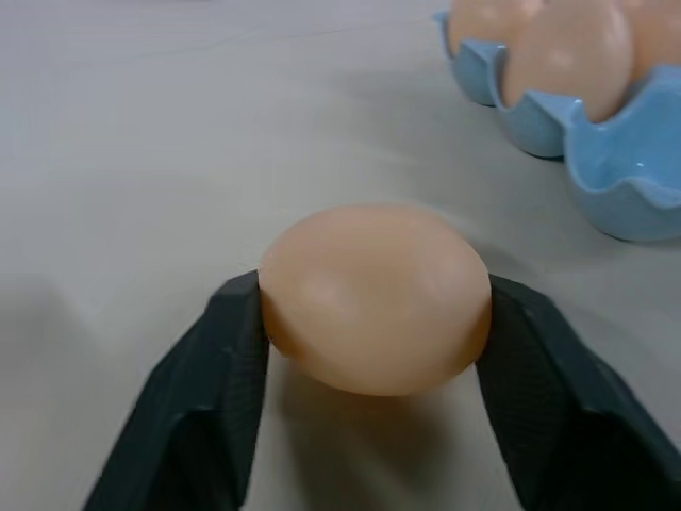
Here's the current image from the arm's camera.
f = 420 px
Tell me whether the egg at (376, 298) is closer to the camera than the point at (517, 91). yes
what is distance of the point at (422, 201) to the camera 15.0 cm
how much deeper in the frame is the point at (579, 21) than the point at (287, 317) 5.9 cm
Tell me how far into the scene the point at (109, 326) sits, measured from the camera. 11.3 cm
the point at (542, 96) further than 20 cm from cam no
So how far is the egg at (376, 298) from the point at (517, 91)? 12.1 cm
